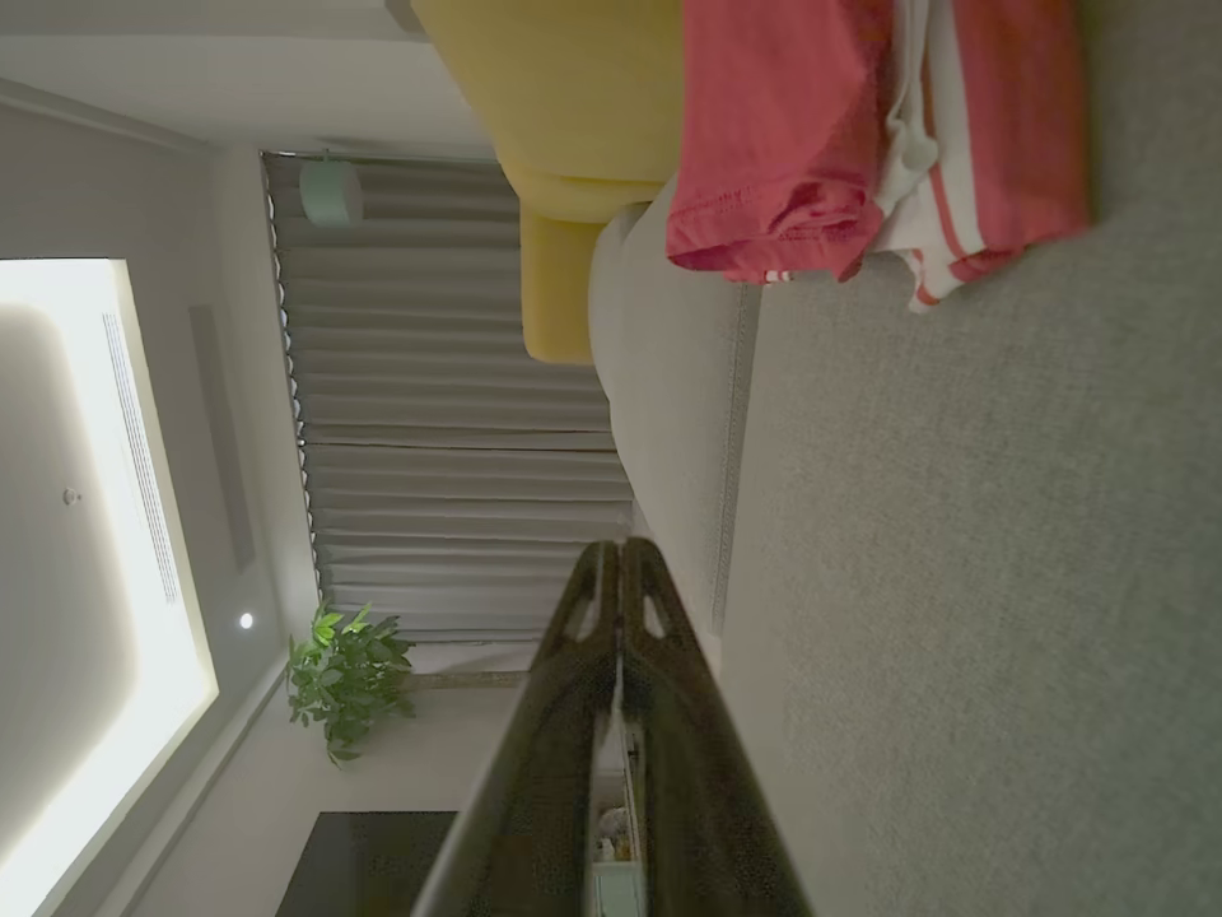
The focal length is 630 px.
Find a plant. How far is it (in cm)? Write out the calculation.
Location: (350, 666)
Opposite edges: (349, 622), (351, 759)
Apparent span = √((351 − 349)² + (759 − 622)²) = 137 px
Real span ≈ 71.3 cm
Depth = focal length × real span ÷ apparent span = 630 × 71.3 ÷ 137 = 327.9 cm
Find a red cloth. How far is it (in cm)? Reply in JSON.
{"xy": [758, 176], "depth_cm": 21.4}
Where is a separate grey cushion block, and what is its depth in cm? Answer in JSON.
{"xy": [672, 316], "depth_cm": 70.8}
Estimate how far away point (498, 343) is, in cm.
352.9
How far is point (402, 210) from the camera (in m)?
3.257
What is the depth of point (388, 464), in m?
3.742
